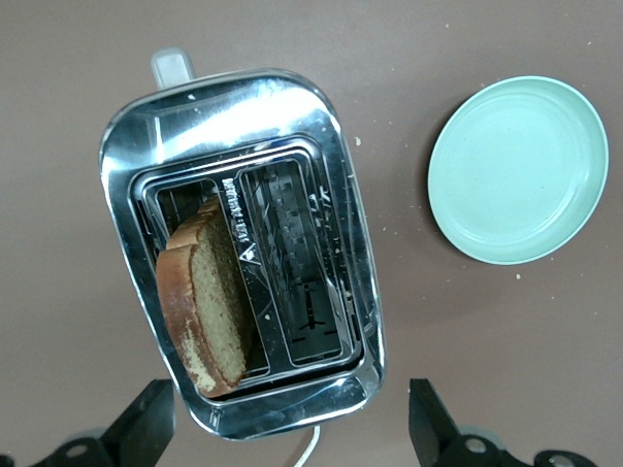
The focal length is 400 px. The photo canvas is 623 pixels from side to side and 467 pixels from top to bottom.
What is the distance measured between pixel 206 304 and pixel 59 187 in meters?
0.279

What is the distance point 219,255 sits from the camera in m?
0.278

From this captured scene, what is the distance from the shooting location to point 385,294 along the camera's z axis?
0.469 meters

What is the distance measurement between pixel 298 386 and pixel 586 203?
380 millimetres

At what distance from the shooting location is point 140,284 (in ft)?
0.839

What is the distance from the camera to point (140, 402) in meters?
0.131

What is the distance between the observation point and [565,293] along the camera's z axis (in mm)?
486

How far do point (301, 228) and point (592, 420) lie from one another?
53.8 centimetres

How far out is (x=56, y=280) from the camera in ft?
1.427

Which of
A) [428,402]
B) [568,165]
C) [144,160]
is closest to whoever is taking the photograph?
[428,402]

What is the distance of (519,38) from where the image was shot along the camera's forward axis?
16.10 inches

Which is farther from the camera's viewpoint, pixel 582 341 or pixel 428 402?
pixel 582 341

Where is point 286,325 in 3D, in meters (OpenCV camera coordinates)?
(-0.017, 0.063, 0.273)

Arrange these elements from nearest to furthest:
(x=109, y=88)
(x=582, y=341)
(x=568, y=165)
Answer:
(x=109, y=88) < (x=568, y=165) < (x=582, y=341)

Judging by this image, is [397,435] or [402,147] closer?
[402,147]

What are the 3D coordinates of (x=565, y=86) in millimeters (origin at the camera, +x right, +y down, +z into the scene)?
(256, -148, 395)

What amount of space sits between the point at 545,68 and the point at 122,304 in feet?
1.726

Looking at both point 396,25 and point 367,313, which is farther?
point 396,25

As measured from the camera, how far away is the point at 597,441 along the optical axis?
546 millimetres

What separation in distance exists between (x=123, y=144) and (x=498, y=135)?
369mm

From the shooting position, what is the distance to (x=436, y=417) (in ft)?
0.391

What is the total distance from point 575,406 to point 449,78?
46.4 centimetres

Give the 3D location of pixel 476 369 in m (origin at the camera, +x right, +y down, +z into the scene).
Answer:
(0.210, 0.174, 0.503)
